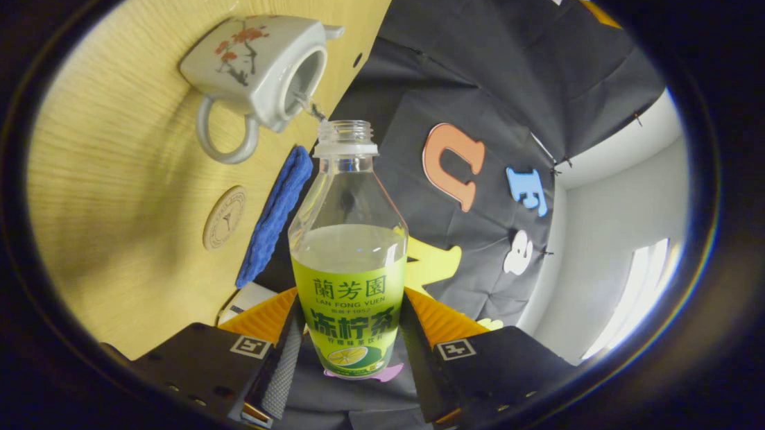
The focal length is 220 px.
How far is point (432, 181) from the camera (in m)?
0.77
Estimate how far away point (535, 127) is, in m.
0.96
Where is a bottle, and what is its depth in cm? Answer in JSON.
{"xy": [346, 233], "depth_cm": 9.6}
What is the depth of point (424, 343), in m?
0.07
